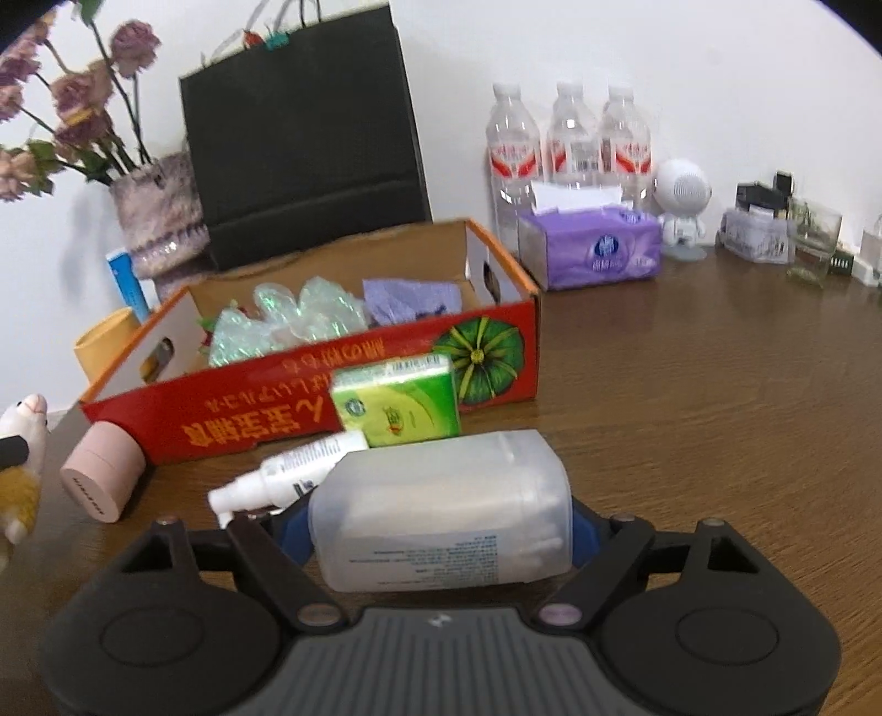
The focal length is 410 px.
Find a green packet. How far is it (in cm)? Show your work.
Position in the image: (399, 401)
Opposite edges: (336, 410), (455, 393)
Size in the image = sqrt((455 - 336)^2 + (410 - 393)^2) = 120 px
Physical size: about 6.5 cm
Depth = focal length * physical size / size in the image = 410 * 6.5 / 120 = 22.2 cm
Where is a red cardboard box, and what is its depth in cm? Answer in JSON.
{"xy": [191, 411], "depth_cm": 22.8}
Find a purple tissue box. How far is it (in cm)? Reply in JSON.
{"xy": [611, 244], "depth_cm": 36.1}
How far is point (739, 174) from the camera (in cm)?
42.3
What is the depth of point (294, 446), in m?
0.255
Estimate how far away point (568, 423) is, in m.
0.237
